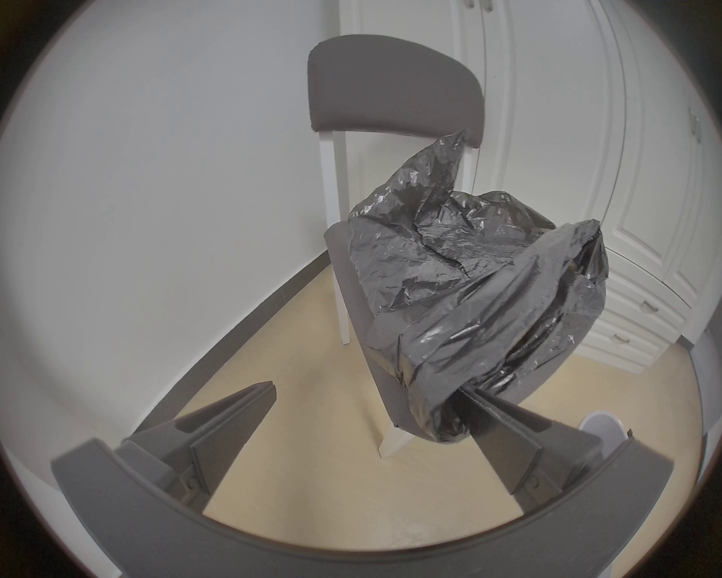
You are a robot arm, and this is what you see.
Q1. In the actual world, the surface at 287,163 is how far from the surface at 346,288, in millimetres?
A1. ~648 mm.

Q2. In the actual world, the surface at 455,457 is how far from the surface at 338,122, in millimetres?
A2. ~762 mm.

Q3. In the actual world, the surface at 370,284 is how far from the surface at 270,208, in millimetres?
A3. ~636 mm.

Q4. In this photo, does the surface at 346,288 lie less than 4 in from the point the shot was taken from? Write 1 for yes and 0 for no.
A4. 0

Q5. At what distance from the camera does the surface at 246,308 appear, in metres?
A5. ~0.641 m.

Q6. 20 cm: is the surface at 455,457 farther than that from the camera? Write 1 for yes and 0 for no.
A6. 1

